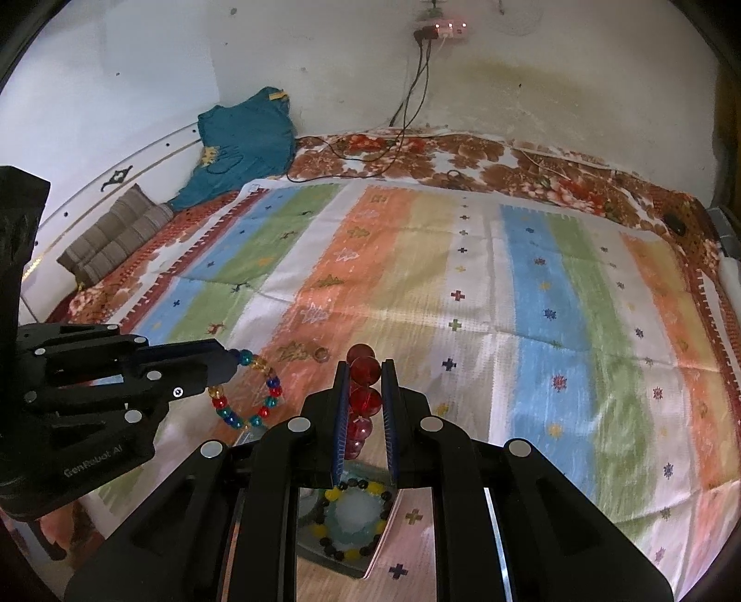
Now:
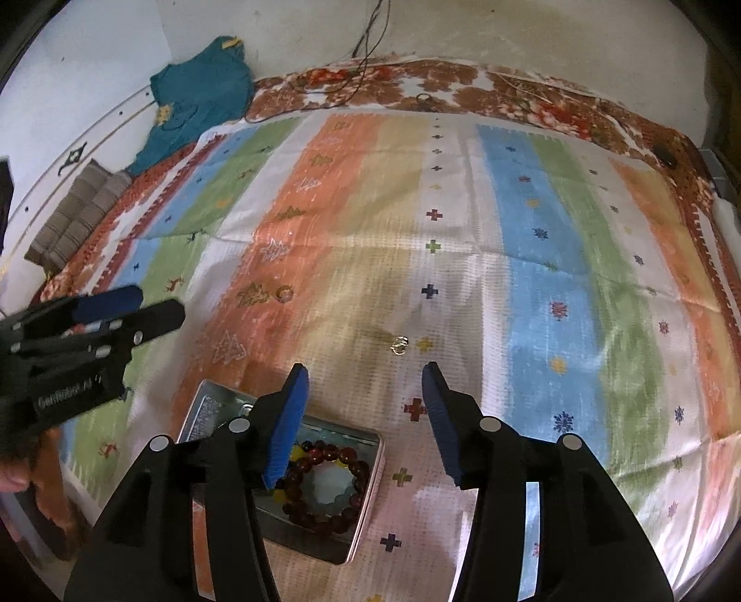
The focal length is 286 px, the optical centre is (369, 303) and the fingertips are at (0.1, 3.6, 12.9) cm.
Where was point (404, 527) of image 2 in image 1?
[411, 559]
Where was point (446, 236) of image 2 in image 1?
[466, 316]
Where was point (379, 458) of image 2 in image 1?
[398, 499]
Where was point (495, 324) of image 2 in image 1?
[502, 395]
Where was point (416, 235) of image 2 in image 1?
[440, 314]
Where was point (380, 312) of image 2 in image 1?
[405, 380]
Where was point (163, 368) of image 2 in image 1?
[201, 404]
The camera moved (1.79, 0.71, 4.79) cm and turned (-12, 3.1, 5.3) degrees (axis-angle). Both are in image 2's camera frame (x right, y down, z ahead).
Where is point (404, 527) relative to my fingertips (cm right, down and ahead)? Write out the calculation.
In image 1: (411, 559)
Lens distortion: too large to triangulate
Depth: about 16.2 cm
Right of the camera: about 2.5 cm
Down from the camera: about 16.6 cm
Offset = (right, down, depth) - fingertips = (2.5, 16.6, 16.2) - (0.1, 3.6, 12.9) = (2.4, 13.0, 3.3) cm
Between the fingers? no
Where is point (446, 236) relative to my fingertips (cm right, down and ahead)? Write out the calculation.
In image 1: (466, 316)
Lens distortion: too large to triangulate
Depth: about 31.0 cm
Right of the camera: about 8.7 cm
Down from the camera: about -7.5 cm
Offset = (right, down, depth) - fingertips = (8.7, -7.5, 31.0) - (0.1, 3.6, 12.9) = (8.6, -11.1, 18.1) cm
Between the fingers? no
